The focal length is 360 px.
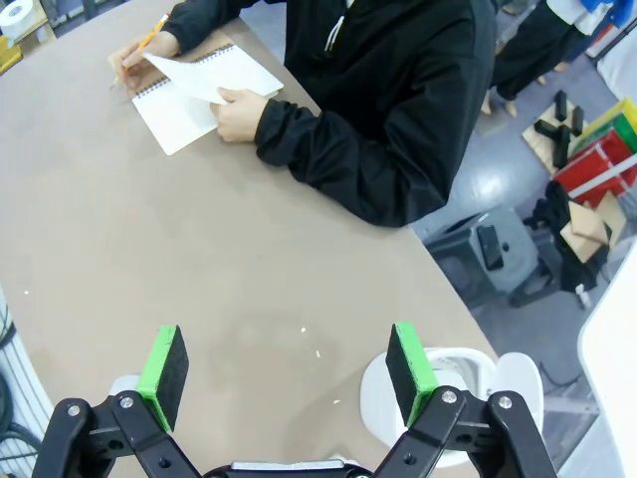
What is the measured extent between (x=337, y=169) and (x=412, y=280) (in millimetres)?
194

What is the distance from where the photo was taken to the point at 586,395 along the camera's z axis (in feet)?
4.918

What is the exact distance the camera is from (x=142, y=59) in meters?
0.482

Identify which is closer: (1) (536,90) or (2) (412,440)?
(2) (412,440)

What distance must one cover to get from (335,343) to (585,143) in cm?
223.7

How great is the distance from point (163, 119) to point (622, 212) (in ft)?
6.677

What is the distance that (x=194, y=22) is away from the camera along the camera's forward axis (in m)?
0.508

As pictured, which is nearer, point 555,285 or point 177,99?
point 177,99

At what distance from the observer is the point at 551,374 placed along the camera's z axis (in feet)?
4.892

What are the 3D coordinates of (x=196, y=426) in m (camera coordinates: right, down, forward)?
(-0.161, 0.234, 0.416)

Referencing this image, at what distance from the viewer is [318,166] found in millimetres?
477

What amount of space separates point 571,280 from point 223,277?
4.078ft

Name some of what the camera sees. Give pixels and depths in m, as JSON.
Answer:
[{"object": "white paper sheet", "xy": [188, 78], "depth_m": 0.483}]

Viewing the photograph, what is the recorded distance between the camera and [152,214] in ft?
1.569

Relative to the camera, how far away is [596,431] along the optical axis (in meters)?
1.339

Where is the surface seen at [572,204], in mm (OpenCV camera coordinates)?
(964, -164, 1137)

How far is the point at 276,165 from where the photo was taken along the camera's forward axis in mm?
495

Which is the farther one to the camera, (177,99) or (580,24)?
(580,24)
